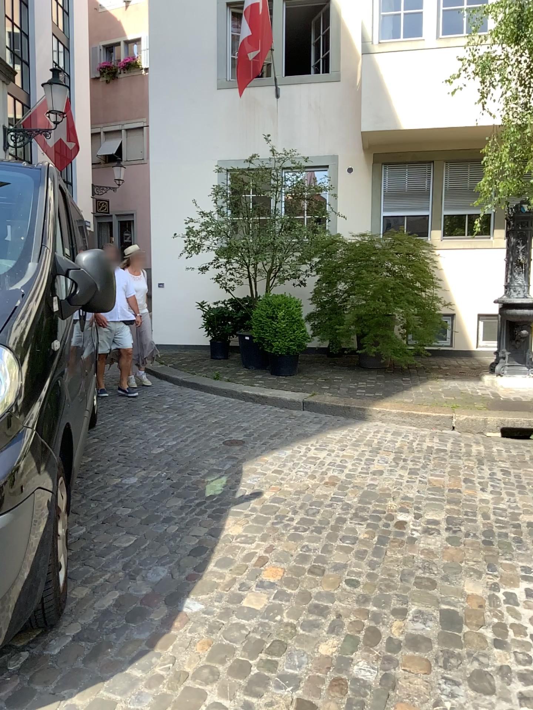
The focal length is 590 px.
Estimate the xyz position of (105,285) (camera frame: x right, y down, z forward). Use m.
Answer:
(-0.72, -0.30, 2.63)

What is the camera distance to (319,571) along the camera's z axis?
271 centimetres

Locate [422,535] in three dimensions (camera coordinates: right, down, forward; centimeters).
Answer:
(81, 96, 311)

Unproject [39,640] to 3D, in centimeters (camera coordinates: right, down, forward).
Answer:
(-84, 106, 217)

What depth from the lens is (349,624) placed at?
2.30m

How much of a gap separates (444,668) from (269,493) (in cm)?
177

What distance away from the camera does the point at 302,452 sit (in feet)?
15.4

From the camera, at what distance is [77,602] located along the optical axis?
2422 mm

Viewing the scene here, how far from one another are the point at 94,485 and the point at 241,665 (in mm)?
2004

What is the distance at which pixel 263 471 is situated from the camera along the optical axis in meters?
4.14

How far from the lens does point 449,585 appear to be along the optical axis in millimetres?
2602

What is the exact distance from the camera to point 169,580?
2605 millimetres

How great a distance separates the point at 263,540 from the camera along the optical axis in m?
3.01

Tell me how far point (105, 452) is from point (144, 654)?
251 cm

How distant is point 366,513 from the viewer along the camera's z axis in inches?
134

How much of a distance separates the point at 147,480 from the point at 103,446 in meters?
0.87

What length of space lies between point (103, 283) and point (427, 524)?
214cm
